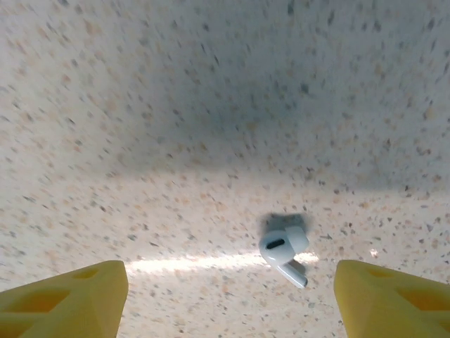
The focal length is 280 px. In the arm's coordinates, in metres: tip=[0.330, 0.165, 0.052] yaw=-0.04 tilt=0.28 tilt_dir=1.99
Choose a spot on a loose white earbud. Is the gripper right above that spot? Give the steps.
Loose white earbud: at (283, 248)
Going straight down, the gripper lands at: (240, 226)
Offset right in the picture: about 0.020 m
Offset up in the picture: about -0.004 m
Picture right, in the arm's axes = (cos(yaw), sin(yaw)) = (cos(-0.04), sin(-0.04)) = (0.999, -0.040)
Picture up, in the arm's axes = (-sin(yaw), cos(yaw)) = (0.040, 0.999)
Move = offset right * picture right + offset up * picture up = 0.020 * (0.999, -0.040) + (-0.004) * (0.040, 0.999) = (0.020, -0.005) m
Target = tip + move = (0.330, 0.165) + (0.020, -0.005) = (0.350, 0.160) m
Length of the move = sqrt(0.020^2 + (-0.005)^2) = 0.021 m
Lined up (within 0.02 m)? 0.021 >= 0.02, so no
